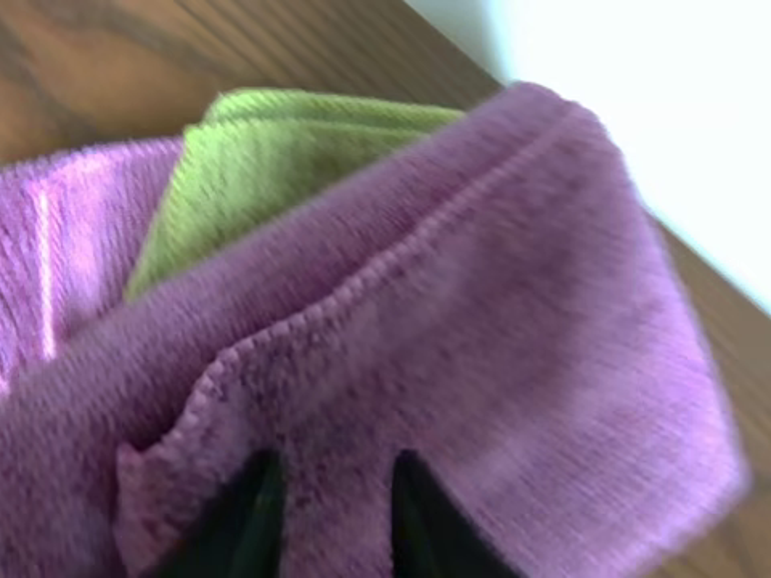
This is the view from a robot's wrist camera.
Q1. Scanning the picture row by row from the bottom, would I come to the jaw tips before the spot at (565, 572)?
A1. No.

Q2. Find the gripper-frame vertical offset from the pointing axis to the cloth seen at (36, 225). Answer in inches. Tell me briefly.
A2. Move the gripper 1.2 inches up.

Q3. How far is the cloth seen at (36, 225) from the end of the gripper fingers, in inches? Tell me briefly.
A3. I'd put it at 3.7 inches.

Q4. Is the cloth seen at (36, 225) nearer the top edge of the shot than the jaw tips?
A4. Yes.

